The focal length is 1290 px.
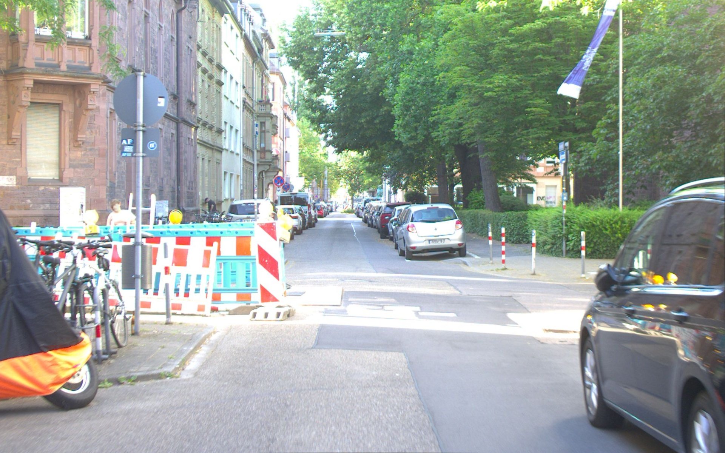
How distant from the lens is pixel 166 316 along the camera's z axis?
1651 centimetres

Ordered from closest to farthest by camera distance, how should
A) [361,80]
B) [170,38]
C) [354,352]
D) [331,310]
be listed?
[354,352], [331,310], [170,38], [361,80]

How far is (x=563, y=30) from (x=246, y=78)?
35.7 metres

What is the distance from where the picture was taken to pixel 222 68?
63110mm

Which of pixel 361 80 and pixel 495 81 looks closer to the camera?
pixel 495 81

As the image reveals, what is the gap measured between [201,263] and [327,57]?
55.7 m

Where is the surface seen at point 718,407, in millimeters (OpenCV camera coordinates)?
(1731, 892, 6243)

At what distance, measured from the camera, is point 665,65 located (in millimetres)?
37792

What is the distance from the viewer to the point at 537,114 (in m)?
41.8

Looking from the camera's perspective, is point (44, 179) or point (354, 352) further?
point (44, 179)

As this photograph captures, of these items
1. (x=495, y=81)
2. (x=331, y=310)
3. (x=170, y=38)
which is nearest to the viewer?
(x=331, y=310)

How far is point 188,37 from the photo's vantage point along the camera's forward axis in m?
50.4

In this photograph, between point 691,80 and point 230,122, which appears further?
point 230,122

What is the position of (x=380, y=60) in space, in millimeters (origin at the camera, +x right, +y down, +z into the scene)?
(995, -8064, 64970)

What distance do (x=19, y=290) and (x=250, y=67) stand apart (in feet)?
232

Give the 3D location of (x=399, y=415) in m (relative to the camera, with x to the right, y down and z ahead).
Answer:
(0.29, 1.39, 9.33)

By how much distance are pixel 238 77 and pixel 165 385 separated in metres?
61.3

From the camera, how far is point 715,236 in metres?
6.53

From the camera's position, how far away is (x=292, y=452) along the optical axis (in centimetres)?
789

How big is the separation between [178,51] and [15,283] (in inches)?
1564

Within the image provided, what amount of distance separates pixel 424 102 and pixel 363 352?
120ft

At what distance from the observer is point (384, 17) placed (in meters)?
51.8

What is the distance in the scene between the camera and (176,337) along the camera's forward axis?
45.2 feet
